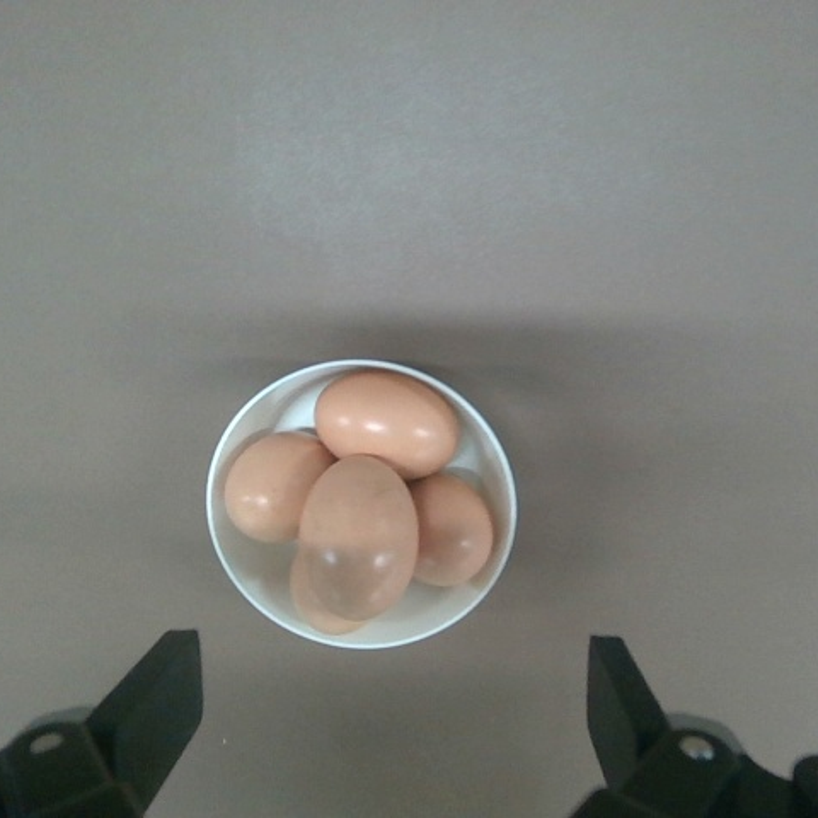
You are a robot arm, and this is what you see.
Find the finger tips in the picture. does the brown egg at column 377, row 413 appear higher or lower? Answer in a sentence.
In the picture, the brown egg at column 377, row 413 appears higher than the finger tips.
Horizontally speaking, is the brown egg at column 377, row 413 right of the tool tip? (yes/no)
No.
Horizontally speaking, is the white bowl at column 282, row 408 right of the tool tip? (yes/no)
No.
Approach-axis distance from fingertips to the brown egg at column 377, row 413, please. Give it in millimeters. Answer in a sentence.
The forward offset of the brown egg at column 377, row 413 from the gripper's fingertips along the gripper's pointing direction is 87 millimeters.
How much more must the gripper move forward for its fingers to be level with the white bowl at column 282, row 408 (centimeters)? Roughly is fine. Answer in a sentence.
In the gripper's forward direction, the gap from the tips to the white bowl at column 282, row 408 measures 11 centimeters.
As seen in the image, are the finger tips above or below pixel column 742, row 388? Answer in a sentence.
The finger tips appear below pixel column 742, row 388 in the image.
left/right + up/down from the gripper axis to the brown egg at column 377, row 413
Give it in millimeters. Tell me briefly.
Shift 13 millimeters to the left and 49 millimeters up.
